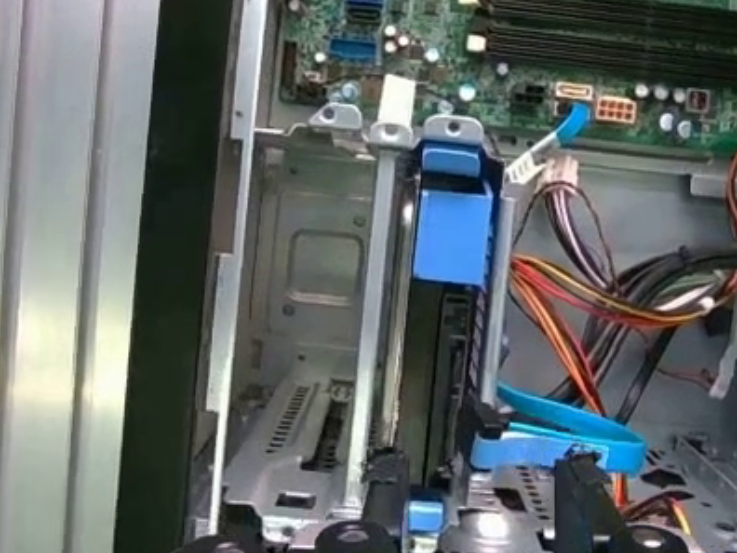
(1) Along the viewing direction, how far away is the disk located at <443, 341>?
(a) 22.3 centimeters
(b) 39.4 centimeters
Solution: (a)
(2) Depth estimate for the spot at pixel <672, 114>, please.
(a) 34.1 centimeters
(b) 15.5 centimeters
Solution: (a)
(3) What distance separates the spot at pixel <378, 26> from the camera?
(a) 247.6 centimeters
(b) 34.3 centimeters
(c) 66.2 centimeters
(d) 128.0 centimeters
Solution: (b)
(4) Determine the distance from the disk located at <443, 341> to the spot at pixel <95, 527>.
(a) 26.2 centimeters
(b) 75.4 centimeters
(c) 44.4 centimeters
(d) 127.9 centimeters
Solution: (a)
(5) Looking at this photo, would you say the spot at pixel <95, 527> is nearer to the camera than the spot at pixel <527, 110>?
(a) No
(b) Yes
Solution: (a)
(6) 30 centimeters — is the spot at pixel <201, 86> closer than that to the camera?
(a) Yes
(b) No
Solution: (a)
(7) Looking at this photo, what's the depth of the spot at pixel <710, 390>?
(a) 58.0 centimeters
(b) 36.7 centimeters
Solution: (b)
